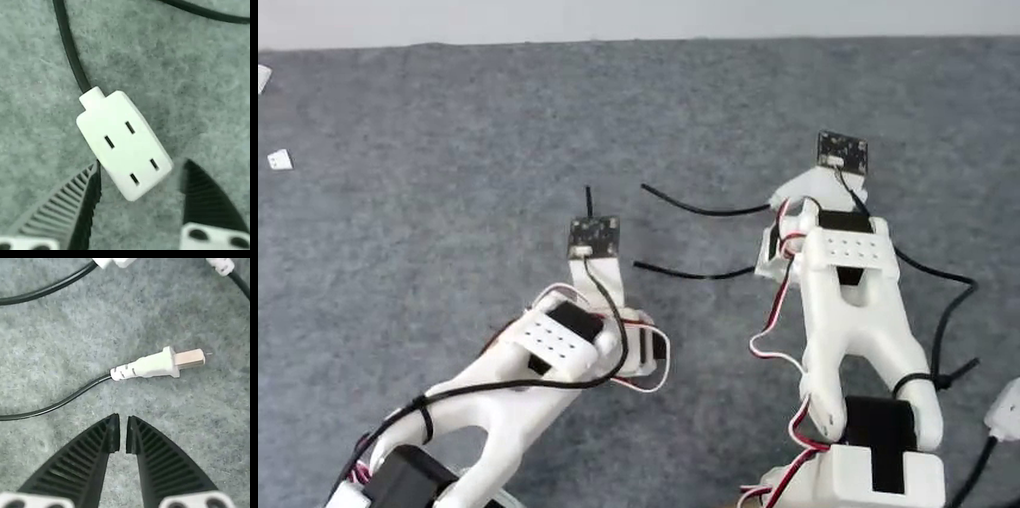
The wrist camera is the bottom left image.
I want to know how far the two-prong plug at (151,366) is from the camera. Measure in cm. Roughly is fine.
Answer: About 13 cm from the camera.
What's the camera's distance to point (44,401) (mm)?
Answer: That's 161 mm.
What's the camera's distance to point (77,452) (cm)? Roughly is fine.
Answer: I'd say 10 cm.
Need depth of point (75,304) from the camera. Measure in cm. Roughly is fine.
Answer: The camera is 15 cm from point (75,304).
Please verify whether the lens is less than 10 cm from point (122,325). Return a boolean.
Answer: false
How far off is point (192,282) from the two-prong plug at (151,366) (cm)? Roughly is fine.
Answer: Roughly 5 cm.
